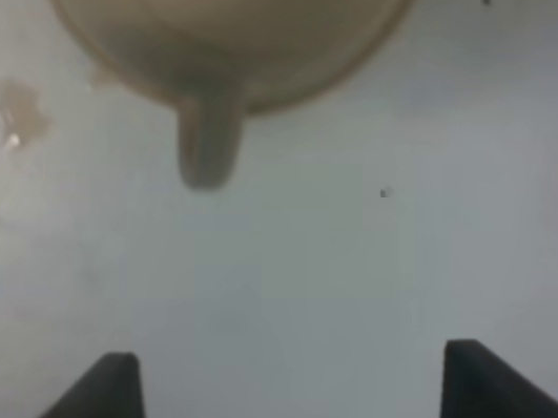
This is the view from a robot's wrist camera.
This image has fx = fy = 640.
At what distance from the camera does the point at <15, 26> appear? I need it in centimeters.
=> 18.9cm.
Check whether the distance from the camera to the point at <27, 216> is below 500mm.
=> yes
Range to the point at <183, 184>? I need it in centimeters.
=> Roughly 21.2cm.
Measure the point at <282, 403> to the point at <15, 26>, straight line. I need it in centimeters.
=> Straight line: 16.2cm.
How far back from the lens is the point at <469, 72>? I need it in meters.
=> The depth is 0.213m.
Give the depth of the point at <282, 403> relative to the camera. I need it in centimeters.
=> 24.8cm from the camera.
